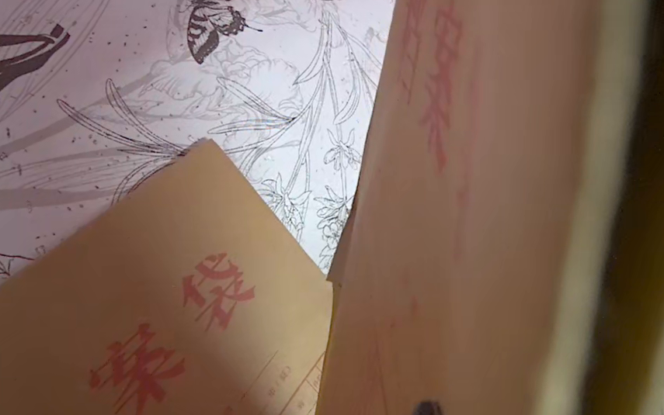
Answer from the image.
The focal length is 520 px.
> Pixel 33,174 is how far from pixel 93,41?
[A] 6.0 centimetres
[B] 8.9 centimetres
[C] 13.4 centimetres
[B]
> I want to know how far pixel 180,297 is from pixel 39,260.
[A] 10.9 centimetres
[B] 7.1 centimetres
[B]
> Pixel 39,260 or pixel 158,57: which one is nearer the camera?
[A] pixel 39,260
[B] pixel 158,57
[A]
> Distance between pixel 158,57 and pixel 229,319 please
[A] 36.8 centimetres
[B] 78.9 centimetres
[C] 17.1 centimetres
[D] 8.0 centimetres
[C]
